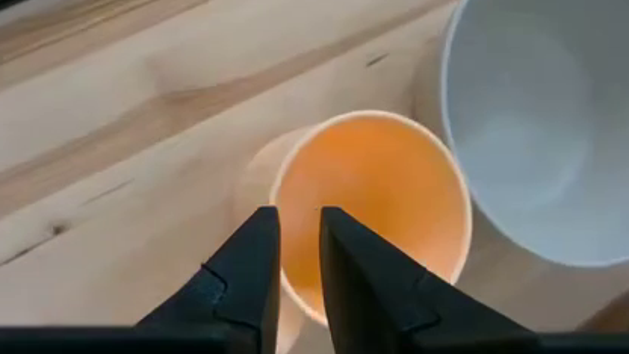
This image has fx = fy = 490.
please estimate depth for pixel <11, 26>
About 23.0 centimeters from the camera.
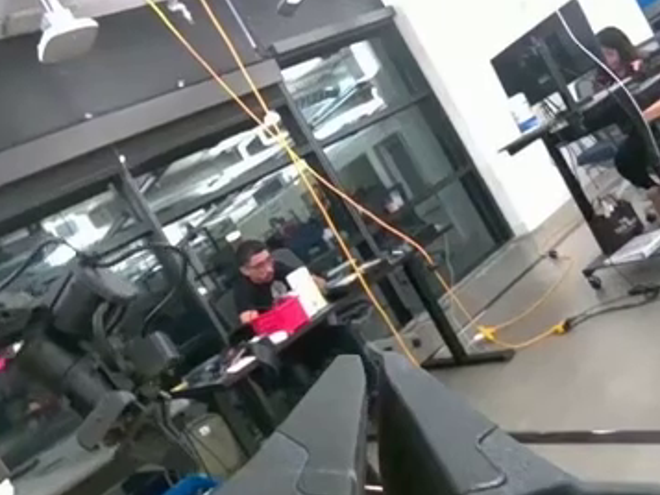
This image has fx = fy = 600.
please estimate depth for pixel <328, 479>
About 6.1 centimeters from the camera.
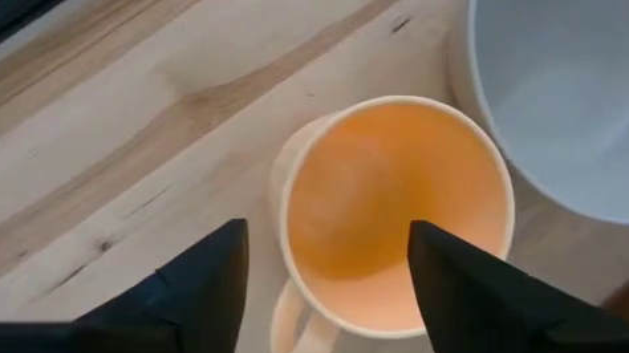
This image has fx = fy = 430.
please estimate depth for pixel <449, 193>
About 18.8 centimeters from the camera.
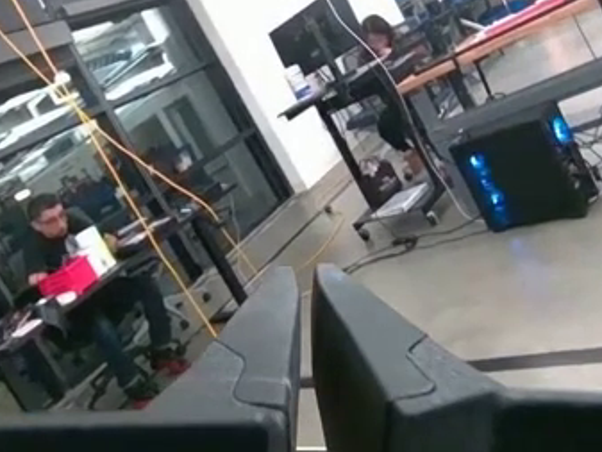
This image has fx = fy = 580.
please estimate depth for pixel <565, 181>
About 284.6 centimeters from the camera.
